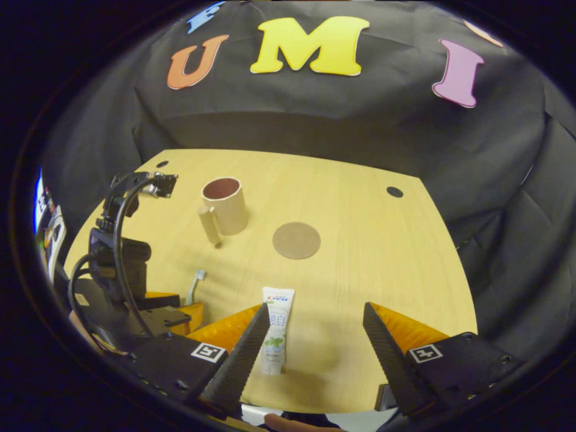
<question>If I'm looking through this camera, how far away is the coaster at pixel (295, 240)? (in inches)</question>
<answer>The depth is 15 in.</answer>
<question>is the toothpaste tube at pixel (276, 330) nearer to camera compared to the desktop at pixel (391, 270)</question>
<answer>yes</answer>
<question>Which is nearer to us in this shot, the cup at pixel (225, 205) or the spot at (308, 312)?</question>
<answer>Pretty sure it's the spot at (308, 312).</answer>
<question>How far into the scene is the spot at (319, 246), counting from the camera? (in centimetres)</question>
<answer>Around 36 cm.</answer>
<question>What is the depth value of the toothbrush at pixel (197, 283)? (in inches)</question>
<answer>12 in or so.</answer>
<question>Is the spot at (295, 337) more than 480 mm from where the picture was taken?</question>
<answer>no</answer>
